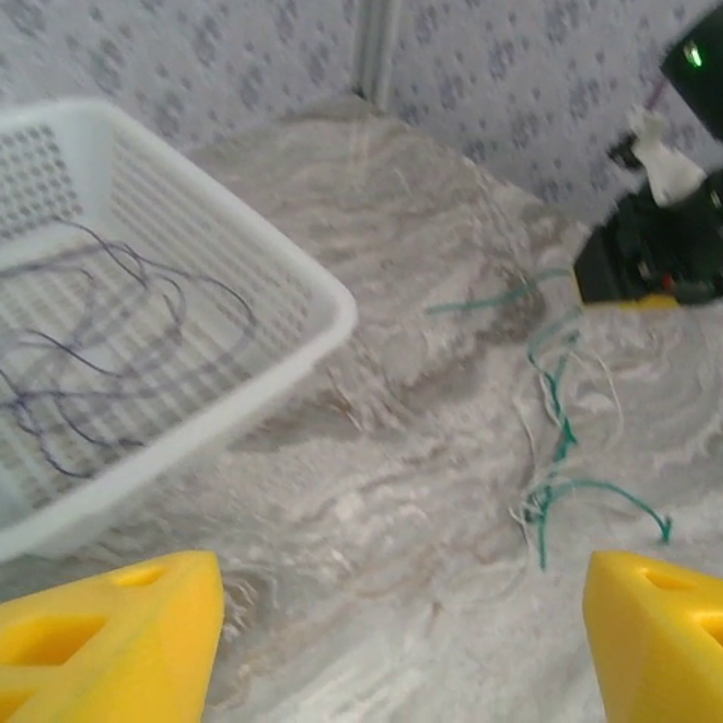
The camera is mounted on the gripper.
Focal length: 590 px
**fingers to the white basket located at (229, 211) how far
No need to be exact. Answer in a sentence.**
Measured from the fingertips, the white basket located at (229, 211) is 0.39 m away.

